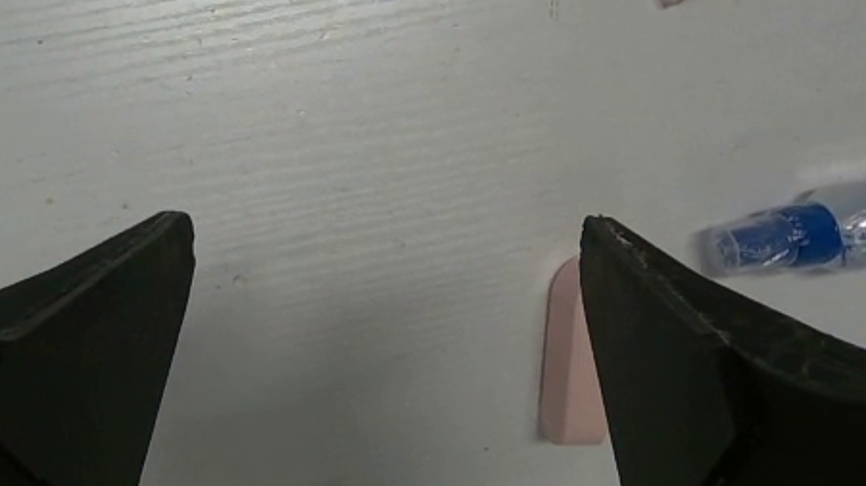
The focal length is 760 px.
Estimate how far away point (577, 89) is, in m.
0.271
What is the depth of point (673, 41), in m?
0.280
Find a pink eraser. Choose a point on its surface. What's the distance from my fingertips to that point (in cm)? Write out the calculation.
Where the fingertips would meet: at (382, 232), depth ≈ 14.9 cm
Pink eraser: at (571, 404), depth ≈ 25.2 cm
Ahead = object depth - fingertip depth = 25.2 - 14.9 = 10.3 cm
Right of the fingertips ≈ 5.9 cm
Down from the fingertips ≈ 6.9 cm
Distance = sqrt(ahead^2 + right^2 + down^2) = sqrt(10.3^2 + 5.9^2 + 6.9^2) = 13.7 cm
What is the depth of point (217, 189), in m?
0.244
